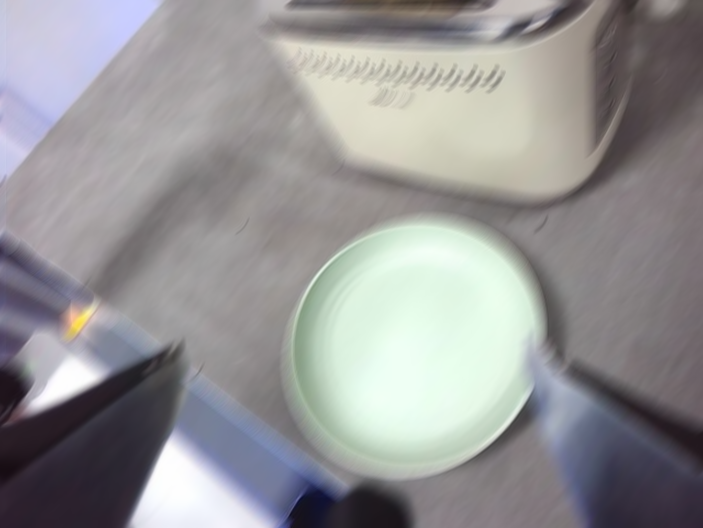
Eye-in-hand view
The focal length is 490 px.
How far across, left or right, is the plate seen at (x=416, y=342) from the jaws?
right: 45 millimeters
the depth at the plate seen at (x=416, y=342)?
391 millimeters
